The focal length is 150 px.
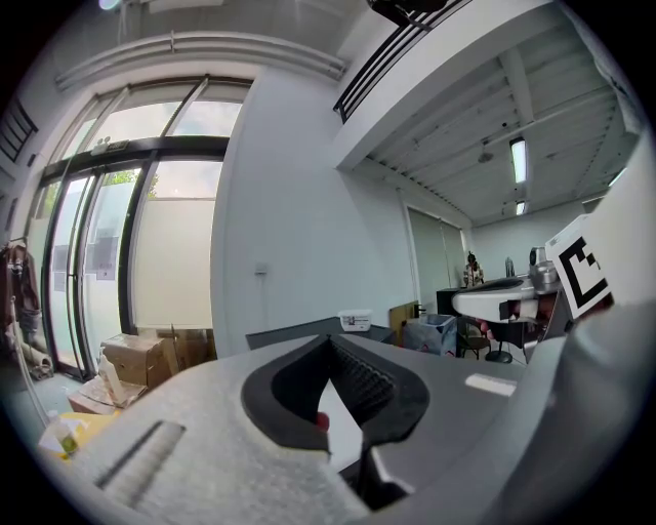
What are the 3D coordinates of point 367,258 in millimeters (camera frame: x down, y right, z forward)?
(-39, 418, 1610)

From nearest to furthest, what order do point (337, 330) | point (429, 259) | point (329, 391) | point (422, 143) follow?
point (329, 391)
point (337, 330)
point (422, 143)
point (429, 259)

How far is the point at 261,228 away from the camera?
3.760 ft

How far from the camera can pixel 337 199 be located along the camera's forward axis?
1535 millimetres

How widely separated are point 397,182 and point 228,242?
7.514ft

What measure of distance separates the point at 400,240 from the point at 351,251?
34.95 inches

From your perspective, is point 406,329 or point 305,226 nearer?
point 305,226

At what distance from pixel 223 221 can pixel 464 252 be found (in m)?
5.324

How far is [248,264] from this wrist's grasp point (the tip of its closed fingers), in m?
1.130

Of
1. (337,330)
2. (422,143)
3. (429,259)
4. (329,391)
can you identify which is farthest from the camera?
(429,259)

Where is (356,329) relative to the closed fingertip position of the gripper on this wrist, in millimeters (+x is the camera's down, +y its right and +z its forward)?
(266, 125, 585)

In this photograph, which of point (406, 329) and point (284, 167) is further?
point (406, 329)

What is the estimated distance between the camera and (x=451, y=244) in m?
3.158

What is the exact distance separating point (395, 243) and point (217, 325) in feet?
6.664

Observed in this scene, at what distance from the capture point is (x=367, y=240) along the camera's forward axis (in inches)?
65.03

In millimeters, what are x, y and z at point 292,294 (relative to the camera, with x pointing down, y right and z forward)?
(255, -281, 1192)

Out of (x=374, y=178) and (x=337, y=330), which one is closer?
(x=337, y=330)

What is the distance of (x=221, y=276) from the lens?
964mm

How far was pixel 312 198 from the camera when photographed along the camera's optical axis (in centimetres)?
139.1

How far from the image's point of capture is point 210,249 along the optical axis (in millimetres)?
946

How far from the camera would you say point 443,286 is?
266.3cm

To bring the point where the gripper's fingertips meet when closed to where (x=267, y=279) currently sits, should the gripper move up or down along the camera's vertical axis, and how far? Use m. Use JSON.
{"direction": "down", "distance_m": 0.074}

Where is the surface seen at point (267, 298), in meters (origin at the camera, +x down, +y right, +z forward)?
(0.273, -0.458, 1.099)

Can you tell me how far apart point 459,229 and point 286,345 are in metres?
5.212

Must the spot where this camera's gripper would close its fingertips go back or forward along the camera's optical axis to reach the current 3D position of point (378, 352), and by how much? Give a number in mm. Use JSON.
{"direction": "back", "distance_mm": 28}

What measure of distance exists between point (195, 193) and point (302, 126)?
1390mm

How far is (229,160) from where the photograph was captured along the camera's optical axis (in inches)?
41.71
